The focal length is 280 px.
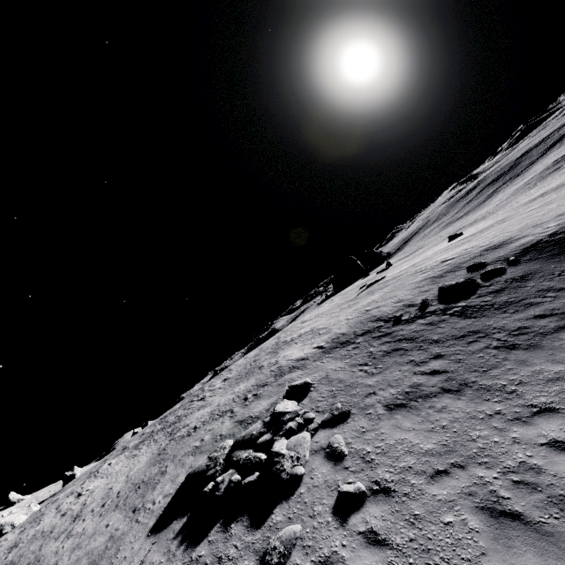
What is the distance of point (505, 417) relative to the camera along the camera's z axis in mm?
6898

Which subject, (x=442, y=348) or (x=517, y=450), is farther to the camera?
(x=442, y=348)

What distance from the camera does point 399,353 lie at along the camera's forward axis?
1237 centimetres

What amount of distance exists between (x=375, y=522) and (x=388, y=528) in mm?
311

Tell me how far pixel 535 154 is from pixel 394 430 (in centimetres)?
8818

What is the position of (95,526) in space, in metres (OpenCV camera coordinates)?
(-7.67, 10.03, 11.61)

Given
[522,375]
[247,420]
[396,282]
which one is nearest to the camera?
[522,375]

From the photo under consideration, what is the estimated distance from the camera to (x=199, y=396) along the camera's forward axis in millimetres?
27484

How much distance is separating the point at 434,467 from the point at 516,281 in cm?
1071

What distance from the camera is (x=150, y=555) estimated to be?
7988 millimetres

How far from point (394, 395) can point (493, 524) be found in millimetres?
4864

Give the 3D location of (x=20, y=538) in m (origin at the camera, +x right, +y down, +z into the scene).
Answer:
(-14.37, 14.03, 15.51)

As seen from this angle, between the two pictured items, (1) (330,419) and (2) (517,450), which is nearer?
(2) (517,450)

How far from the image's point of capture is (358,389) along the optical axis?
11.2 m

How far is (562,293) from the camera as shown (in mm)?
10445

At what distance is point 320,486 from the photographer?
7.49m

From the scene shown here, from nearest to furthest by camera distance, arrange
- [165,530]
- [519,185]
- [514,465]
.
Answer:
[514,465] → [165,530] → [519,185]

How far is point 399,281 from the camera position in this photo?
24.5m

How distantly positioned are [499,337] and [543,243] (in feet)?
30.1

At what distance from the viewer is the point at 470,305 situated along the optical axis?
43.2 feet

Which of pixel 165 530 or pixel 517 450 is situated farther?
pixel 165 530

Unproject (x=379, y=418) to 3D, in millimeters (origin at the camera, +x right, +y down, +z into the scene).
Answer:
(3090, 4332, 9031)

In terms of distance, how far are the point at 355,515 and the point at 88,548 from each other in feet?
33.0
